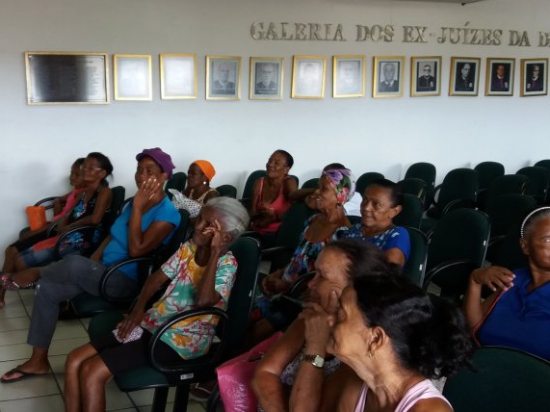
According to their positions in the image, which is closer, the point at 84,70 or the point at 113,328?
the point at 113,328

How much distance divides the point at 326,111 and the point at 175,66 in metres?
1.56

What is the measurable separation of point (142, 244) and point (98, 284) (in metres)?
0.30

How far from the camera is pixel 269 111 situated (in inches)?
248

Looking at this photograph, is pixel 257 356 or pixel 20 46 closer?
pixel 257 356

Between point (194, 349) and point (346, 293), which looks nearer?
point (346, 293)

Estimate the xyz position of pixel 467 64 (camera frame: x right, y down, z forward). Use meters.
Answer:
(1.96, -1.45, 7.09)

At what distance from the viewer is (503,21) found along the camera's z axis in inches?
283

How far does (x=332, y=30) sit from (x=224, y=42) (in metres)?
1.09

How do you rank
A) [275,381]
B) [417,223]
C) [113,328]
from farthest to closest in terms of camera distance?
[417,223] → [113,328] → [275,381]

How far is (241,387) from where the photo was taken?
2.04 metres

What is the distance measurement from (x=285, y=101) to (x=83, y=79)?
6.22ft

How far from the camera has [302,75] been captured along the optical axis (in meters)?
6.36

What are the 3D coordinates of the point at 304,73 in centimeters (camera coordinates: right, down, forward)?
(27, -125, 636)

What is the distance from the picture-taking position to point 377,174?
620 centimetres

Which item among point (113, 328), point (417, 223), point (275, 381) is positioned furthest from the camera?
point (417, 223)

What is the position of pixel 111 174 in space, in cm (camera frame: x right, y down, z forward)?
(-136, -26, 542)

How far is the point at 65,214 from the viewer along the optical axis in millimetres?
5013

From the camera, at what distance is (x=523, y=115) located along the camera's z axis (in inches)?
295

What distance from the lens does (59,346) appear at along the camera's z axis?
400 centimetres

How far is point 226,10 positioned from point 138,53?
0.91 m

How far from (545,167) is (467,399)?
5.91 metres

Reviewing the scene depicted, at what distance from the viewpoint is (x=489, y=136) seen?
7.32 metres
